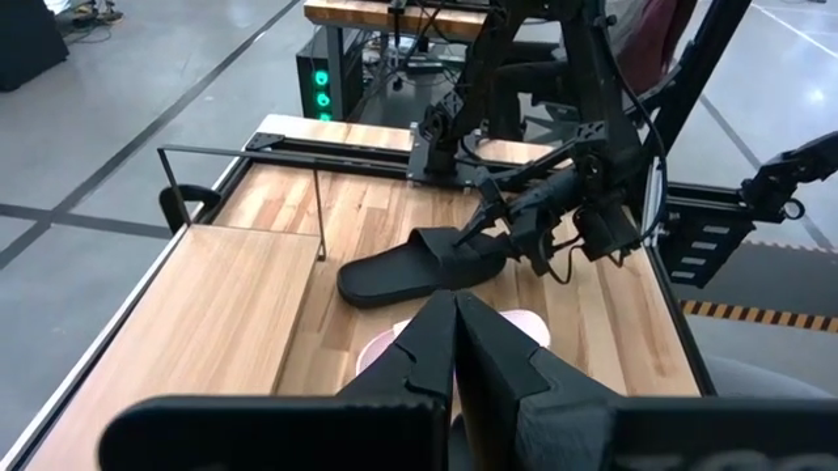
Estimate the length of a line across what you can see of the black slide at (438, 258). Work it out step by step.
Physical span ~ 24.4 cm
Edges: (337, 281), (497, 246)
Span in pixels = sqrt((497 - 337)**2 + (281 - 246)**2) = 164 px
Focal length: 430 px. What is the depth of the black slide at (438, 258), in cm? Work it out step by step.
Depth = focal length * physical span / span in pixels = 430 * 24.4 / 164 = 64.0 cm
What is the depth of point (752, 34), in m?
4.345
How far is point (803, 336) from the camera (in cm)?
180.2
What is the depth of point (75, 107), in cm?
259.9
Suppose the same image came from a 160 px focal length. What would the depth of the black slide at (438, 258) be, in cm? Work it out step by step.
Depth = focal length * physical span / span in pixels = 160 * 24.4 / 164 = 23.8 cm
